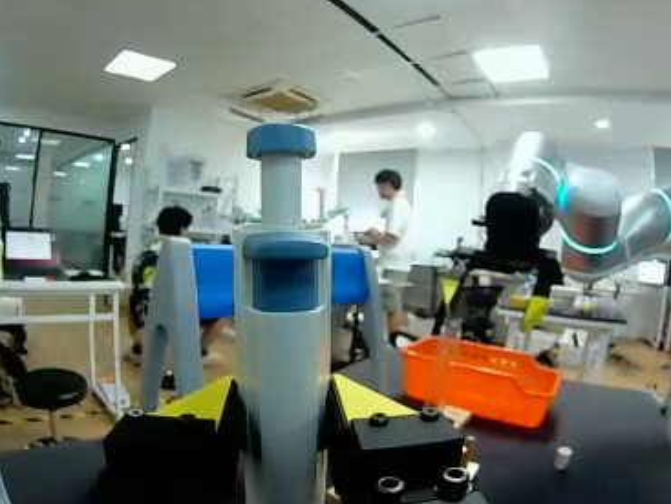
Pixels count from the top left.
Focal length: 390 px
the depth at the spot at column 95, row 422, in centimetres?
155.0
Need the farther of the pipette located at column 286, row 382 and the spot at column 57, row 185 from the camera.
spot at column 57, row 185
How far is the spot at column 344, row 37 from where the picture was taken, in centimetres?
276.7
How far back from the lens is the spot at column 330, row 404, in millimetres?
91
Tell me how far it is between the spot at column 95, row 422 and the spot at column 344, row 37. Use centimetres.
314.3
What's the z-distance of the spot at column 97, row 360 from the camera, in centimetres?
237.7
